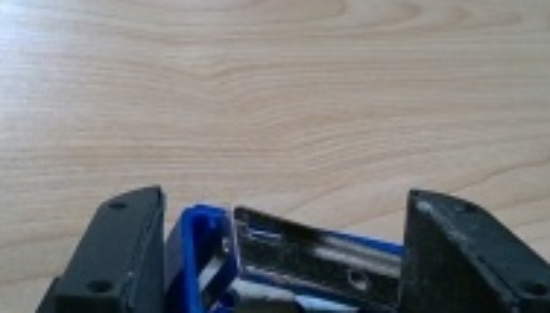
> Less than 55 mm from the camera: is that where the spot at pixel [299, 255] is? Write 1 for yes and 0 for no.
0
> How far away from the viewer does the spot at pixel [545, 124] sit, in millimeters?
281 mm
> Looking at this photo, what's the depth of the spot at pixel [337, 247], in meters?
0.119 m
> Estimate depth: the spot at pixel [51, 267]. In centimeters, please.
12.6 cm
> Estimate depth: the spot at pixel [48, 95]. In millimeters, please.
161 mm
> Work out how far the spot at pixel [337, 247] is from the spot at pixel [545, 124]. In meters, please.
0.194 m
